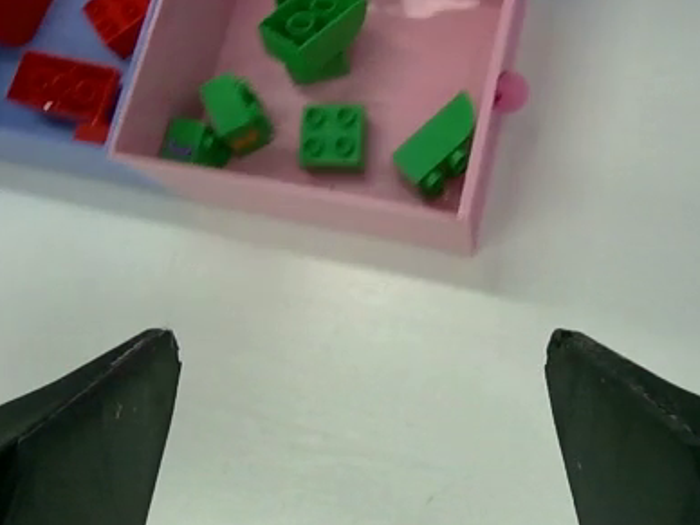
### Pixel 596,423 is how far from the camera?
about 117 mm

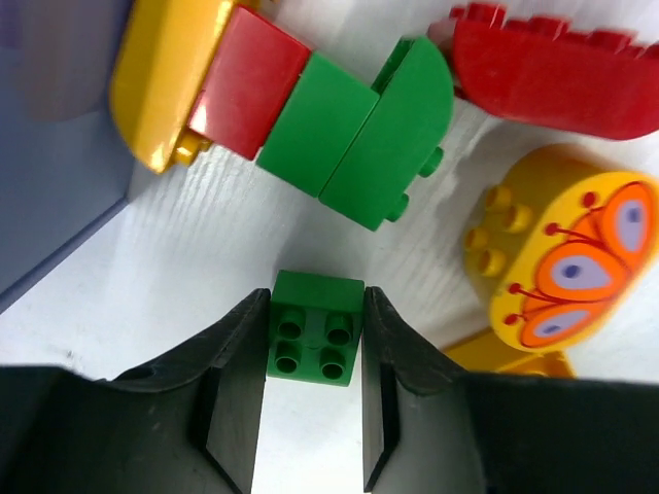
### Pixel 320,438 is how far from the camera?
about 202 mm

